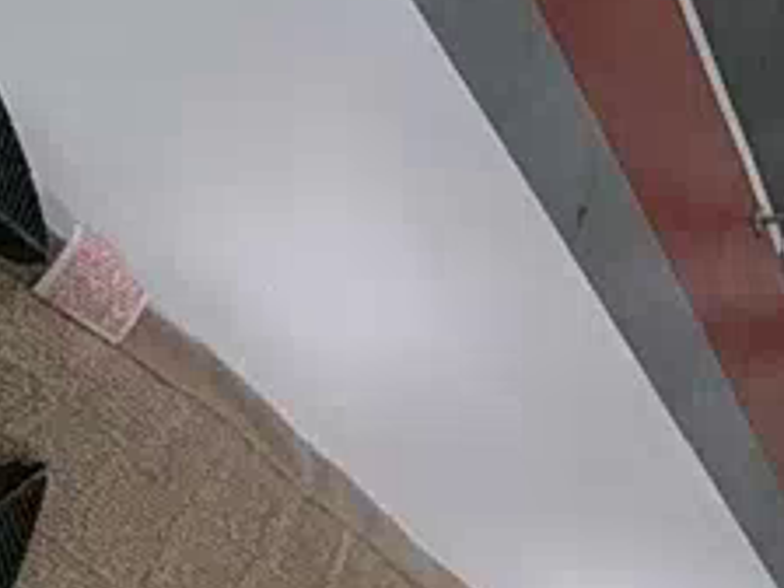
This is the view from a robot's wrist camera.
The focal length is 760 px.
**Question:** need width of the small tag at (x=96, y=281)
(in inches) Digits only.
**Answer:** 1.0

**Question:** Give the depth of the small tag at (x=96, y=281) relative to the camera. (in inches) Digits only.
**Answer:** 8.0

